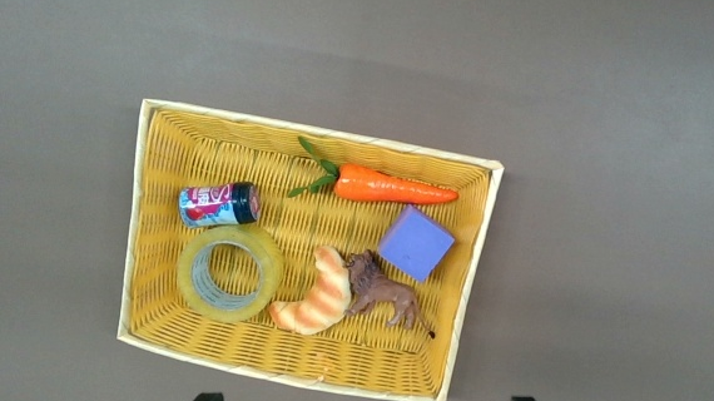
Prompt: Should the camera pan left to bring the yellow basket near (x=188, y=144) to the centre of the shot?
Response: yes

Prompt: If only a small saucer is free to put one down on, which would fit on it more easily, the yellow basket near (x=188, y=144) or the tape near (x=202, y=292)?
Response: the tape

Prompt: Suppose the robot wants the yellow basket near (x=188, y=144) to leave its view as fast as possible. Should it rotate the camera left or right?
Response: right

